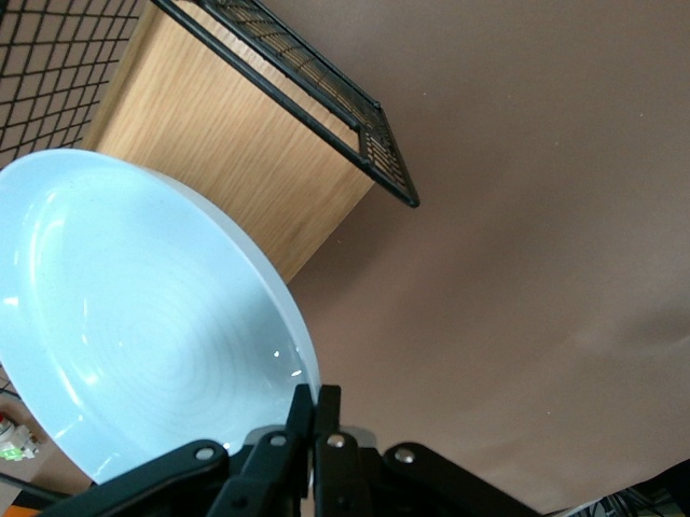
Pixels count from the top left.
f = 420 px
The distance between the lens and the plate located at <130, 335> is 0.200 meters.
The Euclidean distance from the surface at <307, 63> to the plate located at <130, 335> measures 0.200 meters.
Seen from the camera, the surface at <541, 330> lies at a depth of 0.514 meters.
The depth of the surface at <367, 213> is 0.442 meters.
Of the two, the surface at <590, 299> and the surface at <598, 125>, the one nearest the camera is the surface at <598, 125>.
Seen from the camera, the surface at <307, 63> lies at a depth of 0.276 meters.
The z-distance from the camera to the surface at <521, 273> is 0.474 meters.
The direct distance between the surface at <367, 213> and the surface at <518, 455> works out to 0.464 meters.
